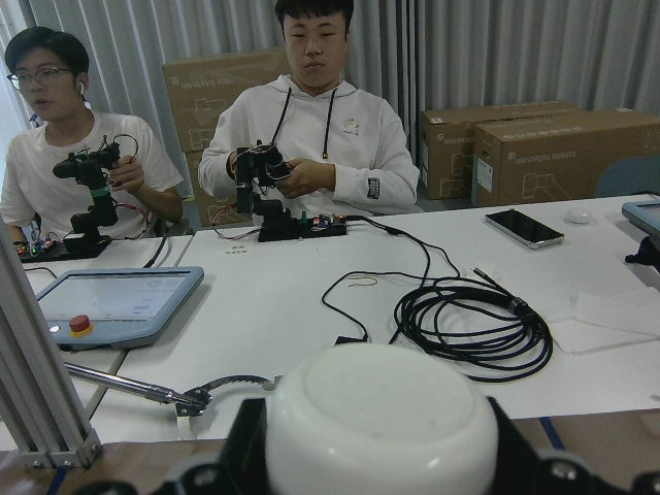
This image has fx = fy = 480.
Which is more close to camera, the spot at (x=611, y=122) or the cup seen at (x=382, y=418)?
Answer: The cup seen at (x=382, y=418) is closest.
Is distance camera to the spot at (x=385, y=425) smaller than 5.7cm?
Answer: No.
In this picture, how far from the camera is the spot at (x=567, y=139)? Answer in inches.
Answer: The depth is 96.8in.
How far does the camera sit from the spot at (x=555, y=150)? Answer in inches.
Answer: 97.4in from the camera.
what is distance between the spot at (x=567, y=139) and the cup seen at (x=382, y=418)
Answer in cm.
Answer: About 270.0cm, straight-line.
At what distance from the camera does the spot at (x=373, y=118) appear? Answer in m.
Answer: Somewhere near 1.378m.
